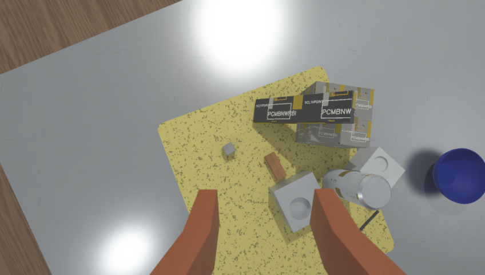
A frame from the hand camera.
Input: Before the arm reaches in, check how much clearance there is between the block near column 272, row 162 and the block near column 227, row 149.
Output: 59 mm
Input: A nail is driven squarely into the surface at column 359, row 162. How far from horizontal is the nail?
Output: 0°
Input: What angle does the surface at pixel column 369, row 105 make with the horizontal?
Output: 0°
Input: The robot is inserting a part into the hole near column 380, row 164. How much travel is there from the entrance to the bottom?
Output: 4 mm
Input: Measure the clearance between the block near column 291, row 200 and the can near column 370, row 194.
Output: 20 mm
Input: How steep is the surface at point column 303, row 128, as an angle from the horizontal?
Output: 90°
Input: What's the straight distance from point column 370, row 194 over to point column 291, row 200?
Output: 131 mm
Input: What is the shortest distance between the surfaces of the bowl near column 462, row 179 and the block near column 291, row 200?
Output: 224 mm
